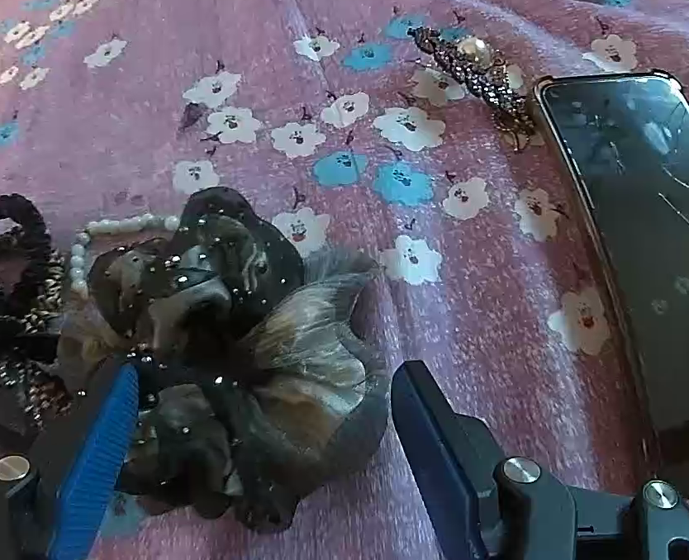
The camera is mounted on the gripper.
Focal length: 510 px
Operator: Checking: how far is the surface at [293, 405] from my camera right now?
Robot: 0.124 m
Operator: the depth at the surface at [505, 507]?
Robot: 0.076 m
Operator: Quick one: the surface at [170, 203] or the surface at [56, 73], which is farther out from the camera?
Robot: the surface at [56, 73]
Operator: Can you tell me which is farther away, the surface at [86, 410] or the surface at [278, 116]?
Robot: the surface at [278, 116]
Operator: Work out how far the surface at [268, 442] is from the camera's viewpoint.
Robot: 0.119 m
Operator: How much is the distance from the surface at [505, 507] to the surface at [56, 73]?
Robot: 0.309 m
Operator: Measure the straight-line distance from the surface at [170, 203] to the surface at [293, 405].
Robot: 0.111 m
